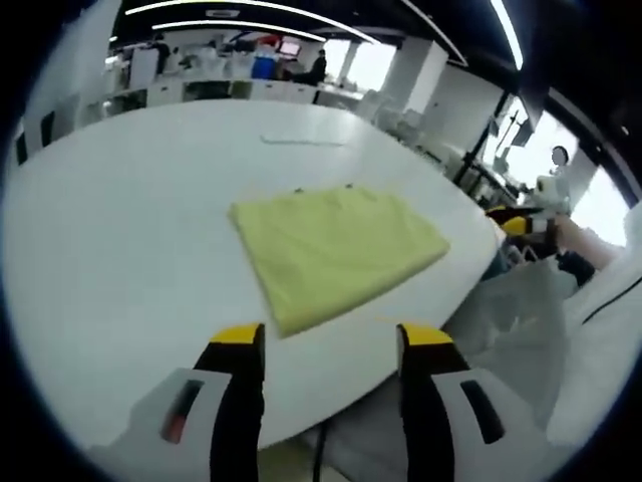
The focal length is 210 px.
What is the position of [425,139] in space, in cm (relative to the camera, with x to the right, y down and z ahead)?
(244.6, -247.4, 462.5)

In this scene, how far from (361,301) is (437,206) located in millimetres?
440

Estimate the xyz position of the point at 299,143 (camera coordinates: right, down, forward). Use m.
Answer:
(-0.089, -0.273, 0.579)

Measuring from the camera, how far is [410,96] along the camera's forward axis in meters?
3.371

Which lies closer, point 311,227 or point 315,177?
point 311,227

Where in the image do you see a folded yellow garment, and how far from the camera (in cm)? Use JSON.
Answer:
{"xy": [333, 252], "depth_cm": 29.6}

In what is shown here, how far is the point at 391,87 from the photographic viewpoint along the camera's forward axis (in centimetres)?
368.7

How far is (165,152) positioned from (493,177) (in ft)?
3.932

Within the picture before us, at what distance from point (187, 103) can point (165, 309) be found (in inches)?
38.84

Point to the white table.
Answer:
(120,231)

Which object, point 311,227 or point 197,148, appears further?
point 197,148

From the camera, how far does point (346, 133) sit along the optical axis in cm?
80.9

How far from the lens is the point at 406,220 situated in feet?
1.357

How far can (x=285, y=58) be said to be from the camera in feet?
12.164

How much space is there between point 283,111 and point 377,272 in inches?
33.01

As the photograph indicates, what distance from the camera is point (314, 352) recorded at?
0.198 metres

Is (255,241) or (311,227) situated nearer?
(255,241)

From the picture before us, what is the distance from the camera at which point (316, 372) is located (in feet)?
0.600

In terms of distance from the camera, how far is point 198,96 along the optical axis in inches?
86.40
